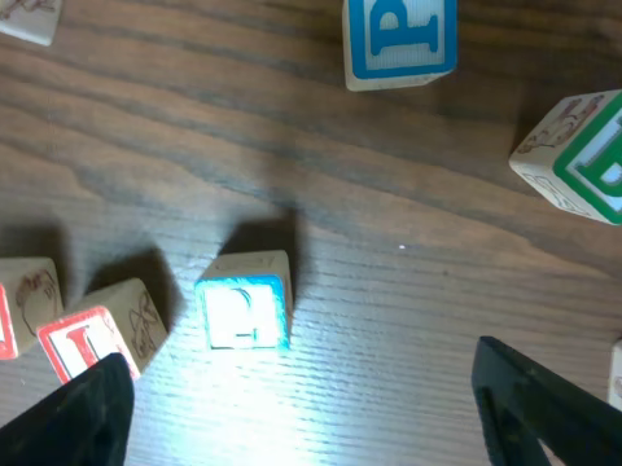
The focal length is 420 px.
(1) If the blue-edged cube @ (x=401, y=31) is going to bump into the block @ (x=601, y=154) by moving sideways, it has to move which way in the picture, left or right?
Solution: Right.
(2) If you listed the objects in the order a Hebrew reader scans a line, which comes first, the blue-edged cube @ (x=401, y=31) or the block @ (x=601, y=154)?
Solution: The block.
